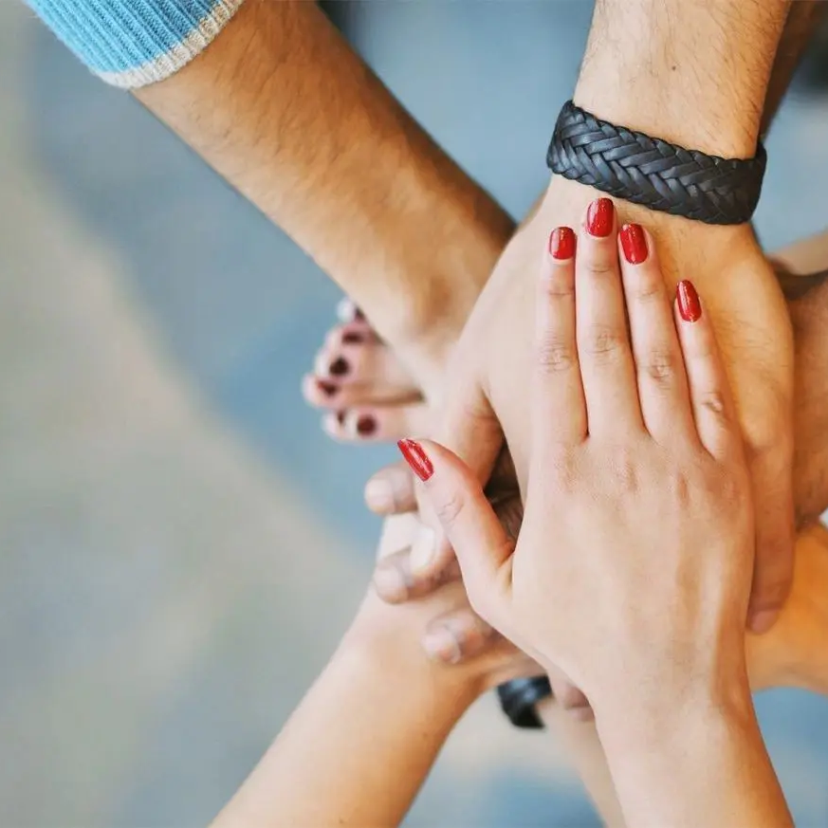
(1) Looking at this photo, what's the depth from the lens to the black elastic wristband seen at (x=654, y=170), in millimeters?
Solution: approx. 471 millimeters
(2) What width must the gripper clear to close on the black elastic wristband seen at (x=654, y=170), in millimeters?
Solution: approx. 22 millimeters
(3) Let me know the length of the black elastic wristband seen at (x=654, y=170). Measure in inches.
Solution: approx. 2.8 inches
